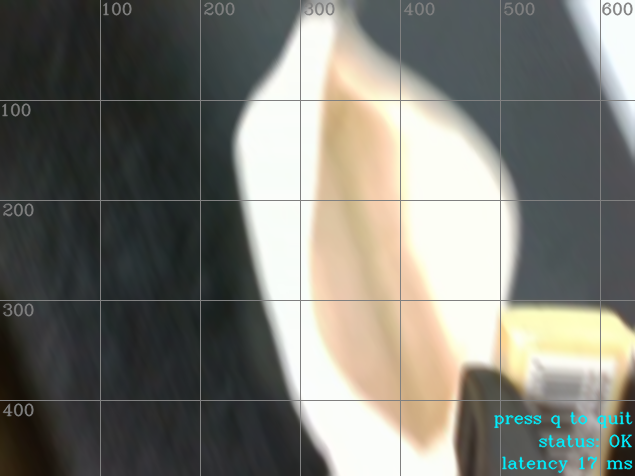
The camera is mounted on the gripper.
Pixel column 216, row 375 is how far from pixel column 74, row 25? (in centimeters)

20 cm

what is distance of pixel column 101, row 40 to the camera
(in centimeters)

33 cm

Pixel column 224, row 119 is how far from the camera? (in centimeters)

33 cm

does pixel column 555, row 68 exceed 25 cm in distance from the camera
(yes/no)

Yes

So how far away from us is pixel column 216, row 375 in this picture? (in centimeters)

32 cm

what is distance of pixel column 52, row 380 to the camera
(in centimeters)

30 cm

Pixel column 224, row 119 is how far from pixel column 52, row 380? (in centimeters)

16 cm

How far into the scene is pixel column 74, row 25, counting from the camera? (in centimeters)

32 cm

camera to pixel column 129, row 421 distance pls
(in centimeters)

30 cm

